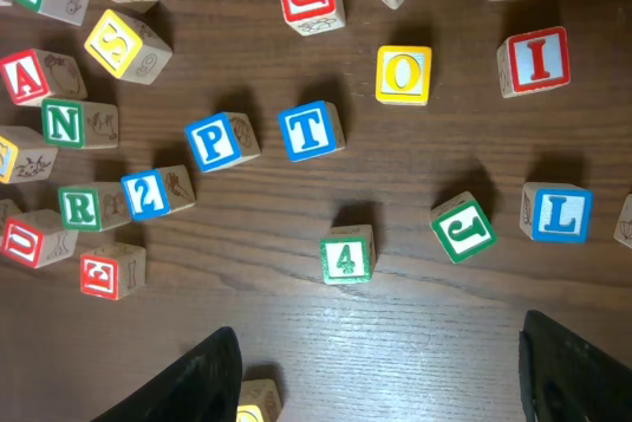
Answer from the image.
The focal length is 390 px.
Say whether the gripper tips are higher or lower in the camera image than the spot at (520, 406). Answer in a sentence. The gripper tips are higher in the camera image.
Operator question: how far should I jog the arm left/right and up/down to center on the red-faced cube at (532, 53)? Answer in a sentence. Relative to where the gripper currently aims, the red-faced cube at (532, 53) lies 8.5 centimetres right and 6.3 centimetres up.
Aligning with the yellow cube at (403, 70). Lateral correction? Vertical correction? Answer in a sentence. In its own frame, the gripper should go toward the yellow cube at (403, 70) by 1.8 centimetres right and 5.4 centimetres up.
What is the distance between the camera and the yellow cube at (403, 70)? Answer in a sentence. Seen from the camera, the yellow cube at (403, 70) lies at a depth of 21.2 centimetres.
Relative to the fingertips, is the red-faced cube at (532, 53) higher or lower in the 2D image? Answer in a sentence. In the 2D image, the red-faced cube at (532, 53) appears higher than the fingertips.
